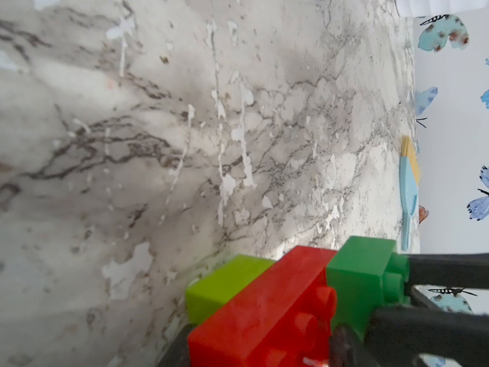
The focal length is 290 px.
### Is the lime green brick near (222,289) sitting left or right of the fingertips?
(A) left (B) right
(A)

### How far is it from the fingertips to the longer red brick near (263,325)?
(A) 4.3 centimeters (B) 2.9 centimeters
(B)

